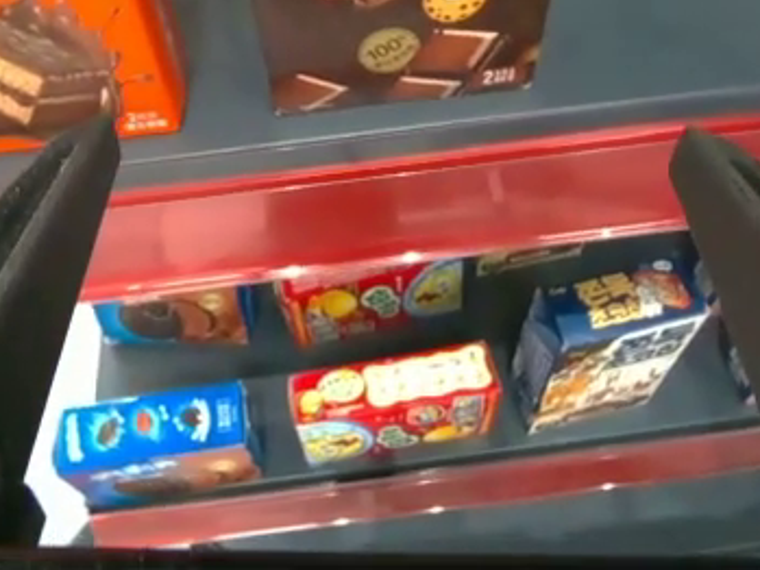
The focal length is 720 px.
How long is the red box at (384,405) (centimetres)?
14.0

